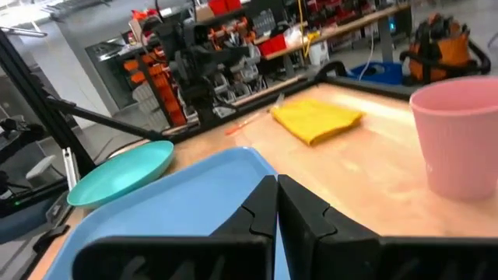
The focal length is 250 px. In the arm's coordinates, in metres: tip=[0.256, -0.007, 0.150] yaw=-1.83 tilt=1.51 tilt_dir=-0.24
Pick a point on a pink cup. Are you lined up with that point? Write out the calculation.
Pink cup: at (454, 105)
Going straight down, the gripper lands: below the picture
Offset right in the picture ≈ 0.188 m
Offset up in the picture ≈ 0.163 m
Picture right, in the arm's axes = (cos(yaw), sin(yaw)) = (cos(-1.83), sin(-1.83)) = (-0.256, -0.967)
Picture up, in the arm's axes = (-sin(yaw), cos(yaw)) = (0.967, -0.256)
Move = offset right × picture right + offset up × picture up = 0.188 × (-0.256, -0.967) + 0.163 × (0.967, -0.256) = (0.109, -0.224) m
Target = tip + move = (0.256, -0.007) + (0.109, -0.224) = (0.365, -0.231) m
Distance to move = √(0.109² + (-0.224)²) = 0.249 m
Lined up (within 0.02 m)? 0.249 ≥ 0.02, so no
